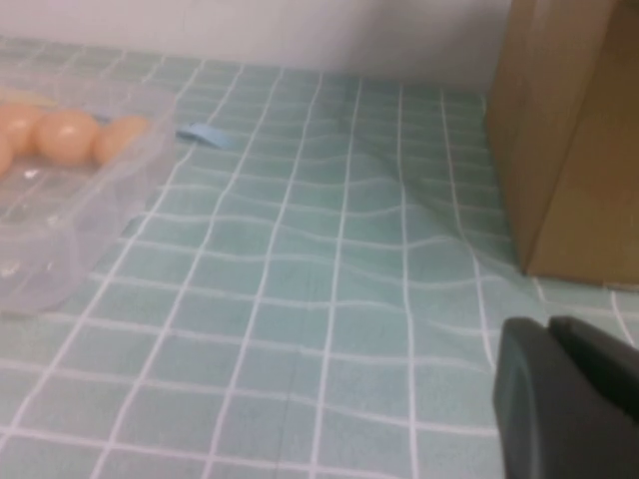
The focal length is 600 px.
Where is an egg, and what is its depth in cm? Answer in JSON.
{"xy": [65, 132], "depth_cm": 46.4}
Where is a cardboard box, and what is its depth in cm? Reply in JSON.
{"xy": [562, 115], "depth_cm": 37.0}
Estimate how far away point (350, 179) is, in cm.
50.9
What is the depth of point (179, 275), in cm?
38.6
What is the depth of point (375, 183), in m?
0.504
